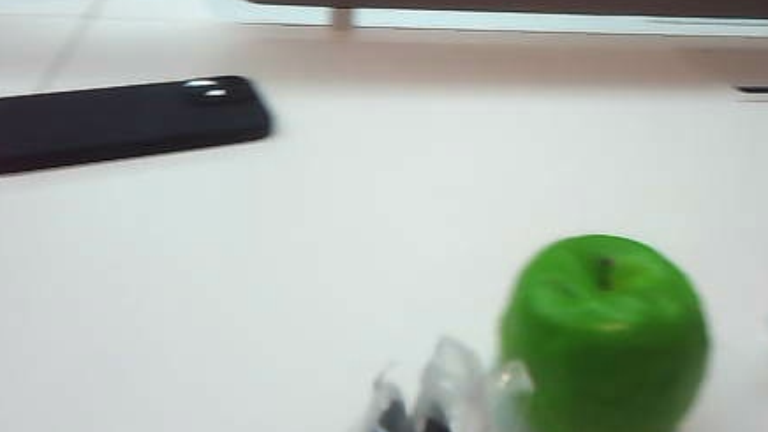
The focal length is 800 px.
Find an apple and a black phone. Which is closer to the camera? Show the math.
Apple: pixel (605, 321), depth ≈ 27.3 cm
Black phone: pixel (92, 124), depth ≈ 47.7 cm
Depths: 27.3 < 47.7
Closer: apple
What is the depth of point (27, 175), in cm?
43.9
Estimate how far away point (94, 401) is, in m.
0.306
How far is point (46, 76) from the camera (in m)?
0.551
